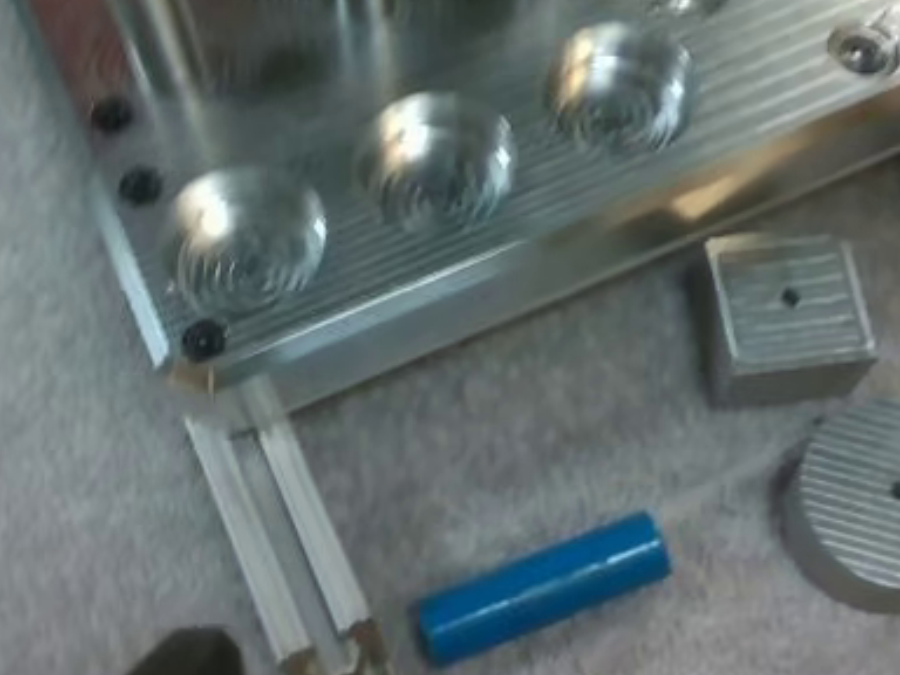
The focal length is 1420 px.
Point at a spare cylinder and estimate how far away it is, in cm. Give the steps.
Pixel: (542, 584)
Edges: (418, 638), (662, 540)
Size in the image = sqrt((662 - 418)^2 + (638 - 540)^2) = 263 px
Real size: about 6.6 cm
Distance from the camera = focal length * real size / size in the image = 1420 * 6.6 / 263 = 35.6 cm
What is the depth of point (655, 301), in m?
0.410
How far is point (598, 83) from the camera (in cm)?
37.5
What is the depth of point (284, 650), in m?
0.342
